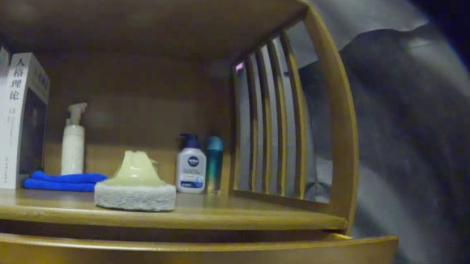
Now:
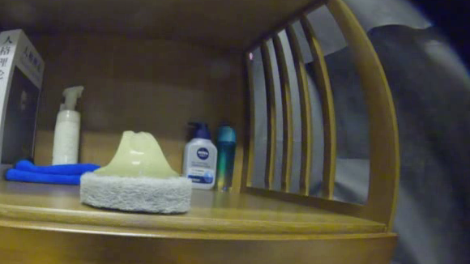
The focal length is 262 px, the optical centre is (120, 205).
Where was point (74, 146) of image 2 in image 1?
[80, 157]
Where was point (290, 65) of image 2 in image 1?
[270, 77]
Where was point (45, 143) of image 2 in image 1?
[54, 155]
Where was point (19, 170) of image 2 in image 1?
[35, 179]
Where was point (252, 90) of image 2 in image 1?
[238, 102]
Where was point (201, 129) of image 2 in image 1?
[191, 140]
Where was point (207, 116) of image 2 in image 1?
[197, 127]
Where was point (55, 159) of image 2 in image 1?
[63, 169]
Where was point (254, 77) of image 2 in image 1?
[239, 89]
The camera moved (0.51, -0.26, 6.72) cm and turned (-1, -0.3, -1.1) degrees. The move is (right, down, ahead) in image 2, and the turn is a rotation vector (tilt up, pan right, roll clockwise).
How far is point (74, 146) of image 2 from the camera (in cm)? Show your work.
Match in image 1: (80, 157)
Lens distortion: too large to triangulate
Depth ≈ 44.4 cm
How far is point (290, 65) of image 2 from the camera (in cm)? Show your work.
Match in image 1: (270, 77)
Lens distortion: too large to triangulate
Depth ≈ 30.9 cm
